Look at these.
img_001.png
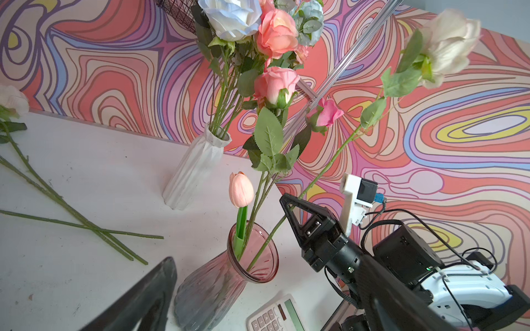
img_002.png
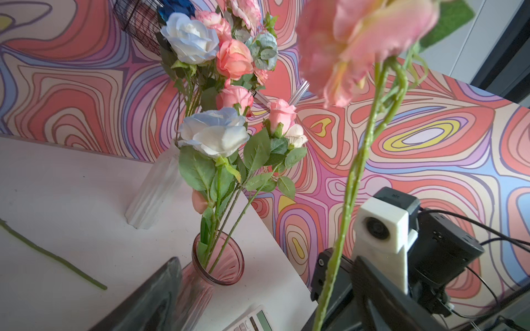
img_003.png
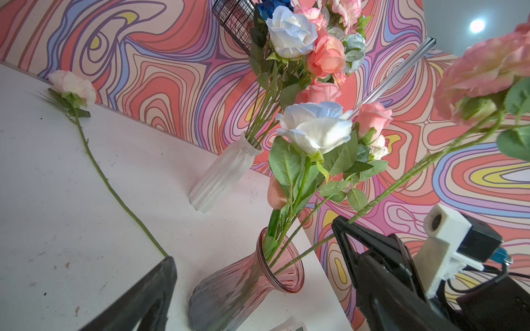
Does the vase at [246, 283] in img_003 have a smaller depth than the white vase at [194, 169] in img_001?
yes
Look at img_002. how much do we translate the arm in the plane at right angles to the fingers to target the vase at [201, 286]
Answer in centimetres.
left: 10.3 / down: 21.1
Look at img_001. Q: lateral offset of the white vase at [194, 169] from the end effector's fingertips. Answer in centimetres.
left: 16.8
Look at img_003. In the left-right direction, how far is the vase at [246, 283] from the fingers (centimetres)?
left: 3.0
